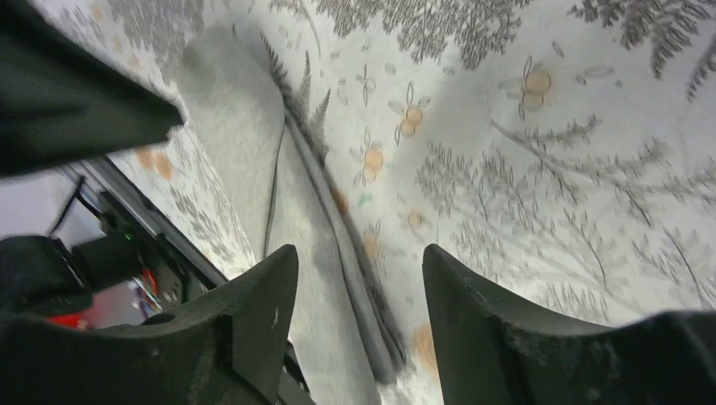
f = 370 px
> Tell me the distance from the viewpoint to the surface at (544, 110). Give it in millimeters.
156
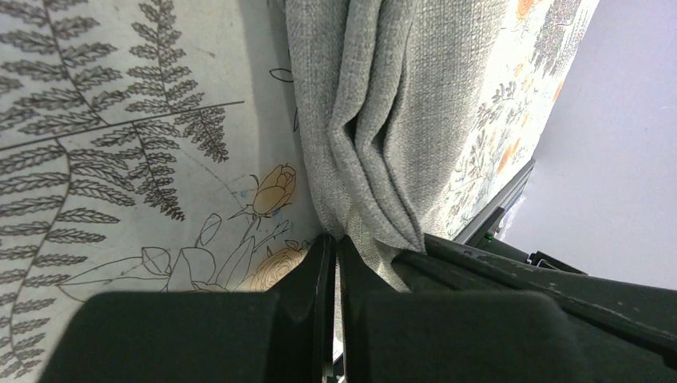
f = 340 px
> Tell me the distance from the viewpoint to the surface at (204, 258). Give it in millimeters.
102
